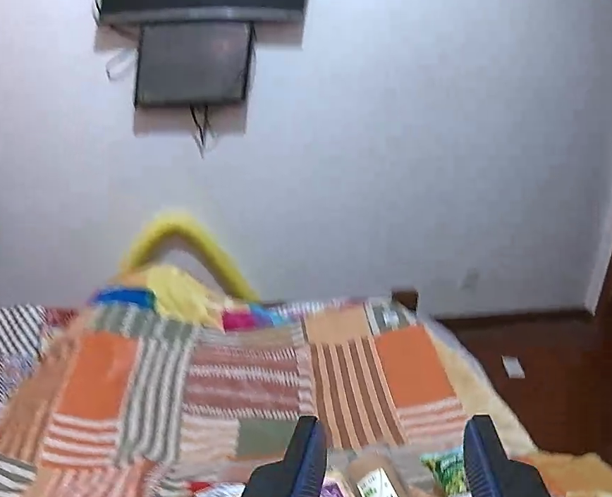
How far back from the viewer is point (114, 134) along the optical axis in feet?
4.583

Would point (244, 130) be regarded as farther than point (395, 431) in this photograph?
Yes

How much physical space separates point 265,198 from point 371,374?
1.018 metres

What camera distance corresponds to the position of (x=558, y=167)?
1760 millimetres

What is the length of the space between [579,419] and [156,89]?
6.163 ft

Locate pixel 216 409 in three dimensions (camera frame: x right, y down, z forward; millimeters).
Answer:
(-135, 220, 578)

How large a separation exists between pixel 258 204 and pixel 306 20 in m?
0.690

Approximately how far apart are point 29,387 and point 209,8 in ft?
3.965

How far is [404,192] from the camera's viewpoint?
5.482ft

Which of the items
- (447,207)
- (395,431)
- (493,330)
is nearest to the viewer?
(395,431)

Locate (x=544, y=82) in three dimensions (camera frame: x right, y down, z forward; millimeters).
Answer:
(998, -781, 1616)

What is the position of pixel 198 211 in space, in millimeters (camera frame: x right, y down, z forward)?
(-392, -141, 1542)

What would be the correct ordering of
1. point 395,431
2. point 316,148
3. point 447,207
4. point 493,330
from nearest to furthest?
1. point 395,431
2. point 316,148
3. point 447,207
4. point 493,330

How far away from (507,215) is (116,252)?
1.627 metres

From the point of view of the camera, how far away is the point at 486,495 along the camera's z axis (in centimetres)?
7.4

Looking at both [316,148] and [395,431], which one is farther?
[316,148]

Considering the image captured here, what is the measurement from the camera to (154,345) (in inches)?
27.47

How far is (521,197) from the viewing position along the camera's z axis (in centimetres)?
177.5

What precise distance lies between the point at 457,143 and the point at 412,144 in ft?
0.661

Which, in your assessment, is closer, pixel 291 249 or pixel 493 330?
pixel 291 249

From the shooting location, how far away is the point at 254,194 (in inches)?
61.70

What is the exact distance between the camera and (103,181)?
1438 mm

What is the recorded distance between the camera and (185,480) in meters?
0.429
